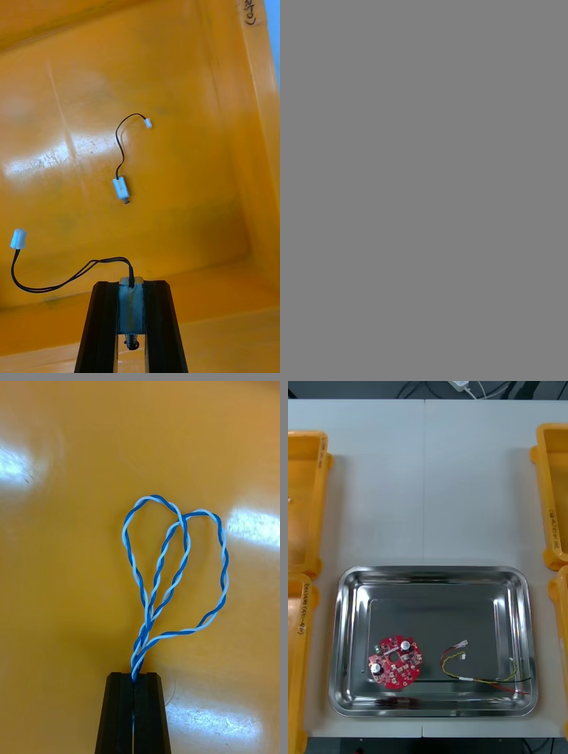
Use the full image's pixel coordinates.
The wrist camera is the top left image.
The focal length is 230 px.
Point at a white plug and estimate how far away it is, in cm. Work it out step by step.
Pixel: (17, 239)
Endpoints: (17, 249), (19, 228)
Size in pixels = √((19 - 17)² + (249 - 228)²) = 21 px
Physical size ≈ 2.5 cm
Distance from the camera = focal length · physical size / size in pixels = 230 · 2.5 / 21 = 27.4 cm
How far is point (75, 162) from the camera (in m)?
0.235
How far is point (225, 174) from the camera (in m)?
0.225
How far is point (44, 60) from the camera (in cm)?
22.3
